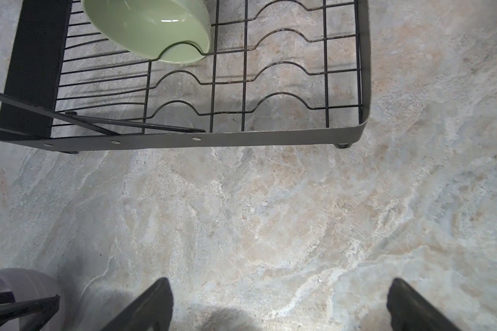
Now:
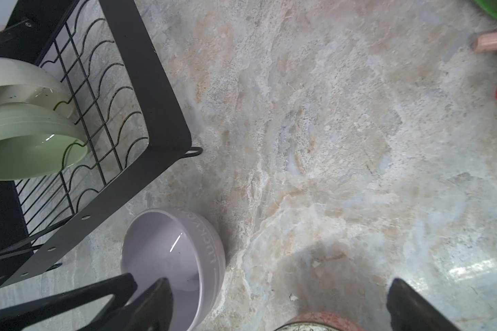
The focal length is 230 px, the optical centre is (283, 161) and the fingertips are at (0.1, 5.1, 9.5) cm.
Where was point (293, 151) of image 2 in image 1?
[454, 209]
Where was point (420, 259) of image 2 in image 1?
out of view
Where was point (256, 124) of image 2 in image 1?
[424, 160]
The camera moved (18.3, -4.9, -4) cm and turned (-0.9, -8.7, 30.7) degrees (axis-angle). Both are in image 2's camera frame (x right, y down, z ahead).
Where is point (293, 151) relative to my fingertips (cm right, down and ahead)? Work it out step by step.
In image 1: (454, 209)
Lens distortion: small
Corrected for the turn = (454, 209) rotated by (0.9, 8.7, -30.7) degrees = (514, 95)
Shift in x = 514 - 293 = 221 px
Pixels from centre = 514 - 283 = 231 px
Depth = (focal length * move right - pixels from centre * move ahead) / shift = (230 * 18.3 - 231 * (-4)) / 221 = (4209 - (-924)) / 221 = 5133 / 221 = 23.2 cm
Right of the camera = (x - centre x) * depth / focal length = (293 - 283) * 23.2 / 230 = 1.0 cm
Down from the camera = (y - centre y) * depth / focal length = (151 - 161) * 23.2 / 230 = -1.0 cm
Offset = (right, down, depth) - fingertips = (1.0, -1.0, 23.2) - (0.1, 5.1, 9.5) = (0.9, -6.1, 13.7) cm
Between the fingers? no
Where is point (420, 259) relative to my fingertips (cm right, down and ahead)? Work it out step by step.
In image 1: out of view, so can't triangulate
Depth ~ 19.1 cm
Right of the camera ~ 11.5 cm
Down from the camera ~ 7.6 cm
Offset = (right, down, depth) - fingertips = (11.5, 7.6, 19.1) - (0.1, 5.1, 9.5) = (11.4, 2.5, 9.6) cm
Between the fingers? no
